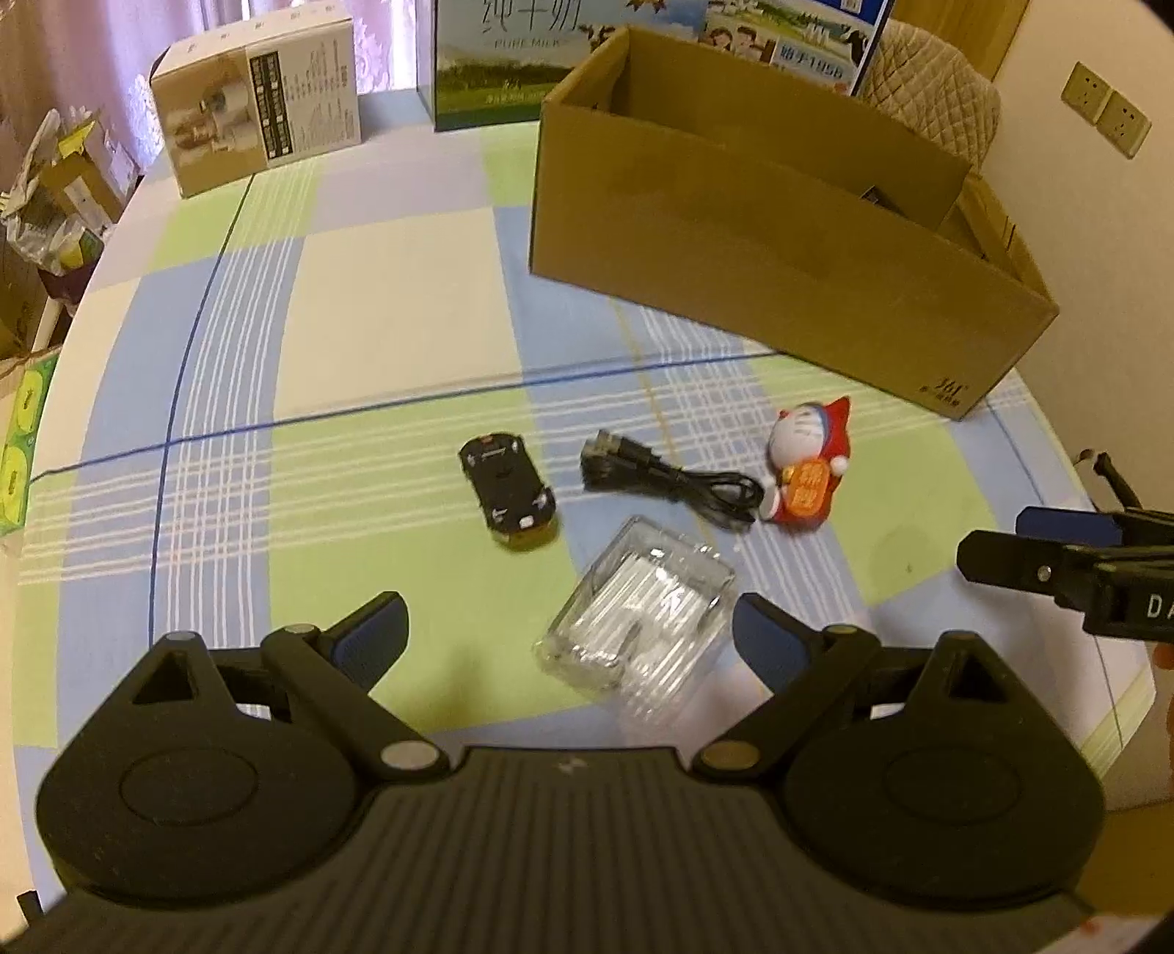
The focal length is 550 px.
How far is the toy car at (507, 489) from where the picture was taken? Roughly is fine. 26cm
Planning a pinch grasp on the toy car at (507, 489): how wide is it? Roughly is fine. 3cm
